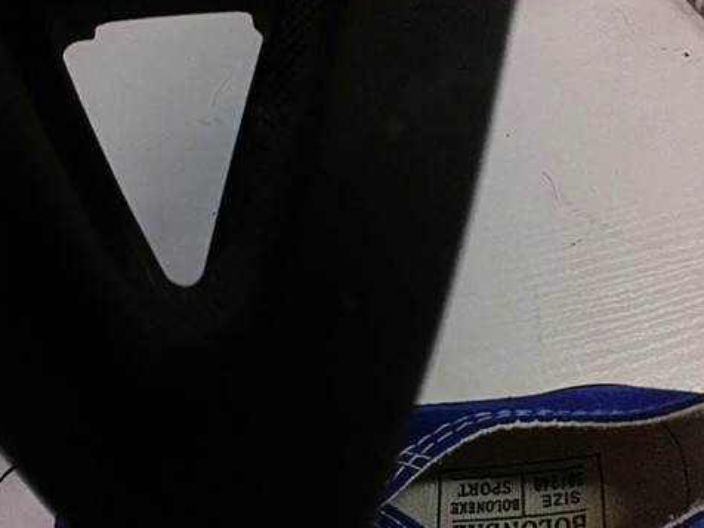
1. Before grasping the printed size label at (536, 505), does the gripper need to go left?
No
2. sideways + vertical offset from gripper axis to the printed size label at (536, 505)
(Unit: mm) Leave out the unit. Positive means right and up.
64, -36
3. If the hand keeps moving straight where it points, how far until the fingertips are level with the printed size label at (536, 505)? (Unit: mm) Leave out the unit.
15
